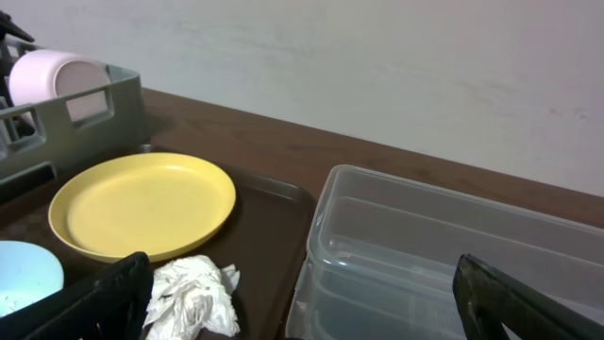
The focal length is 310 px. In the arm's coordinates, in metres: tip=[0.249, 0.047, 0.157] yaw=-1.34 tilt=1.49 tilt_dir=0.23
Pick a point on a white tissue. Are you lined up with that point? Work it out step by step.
White tissue: at (190, 306)
Spot straight below the gripper: below the image
Error right in the image ~ -0.069 m
Error up in the image ~ 0.082 m
Image right, in the arm's axes = (cos(yaw), sin(yaw)) = (cos(-1.34), sin(-1.34)) = (0.229, -0.973)
Image up, in the arm's axes = (-sin(yaw), cos(yaw)) = (0.973, 0.229)
Move = error right * image right + error up * image up = -0.069 * (0.229, -0.973) + 0.082 * (0.973, 0.229) = (0.064, 0.086) m
Target = tip + move = (0.249, 0.047) + (0.064, 0.086) = (0.313, 0.133) m
Distance to move = sqrt(0.064**2 + 0.086**2) = 0.107 m
Lined up (within 0.02 m)? 0.107 >= 0.02, so no
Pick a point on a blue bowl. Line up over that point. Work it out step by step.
Blue bowl: at (30, 265)
Spot straight below the gripper: below the image
Error right in the image ~ -0.185 m
Error up in the image ~ 0.090 m
Image right, in the arm's axes = (cos(yaw), sin(yaw)) = (cos(-1.34), sin(-1.34)) = (0.229, -0.973)
Image up, in the arm's axes = (-sin(yaw), cos(yaw)) = (0.973, 0.229)
Move = error right * image right + error up * image up = -0.185 * (0.229, -0.973) + 0.090 * (0.973, 0.229) = (0.045, 0.201) m
Target = tip + move = (0.249, 0.047) + (0.045, 0.201) = (0.294, 0.248) m
Distance to move = sqrt(0.045**2 + 0.201**2) = 0.206 m
Lined up already (within 0.02 m)? 0.206 >= 0.02, so no
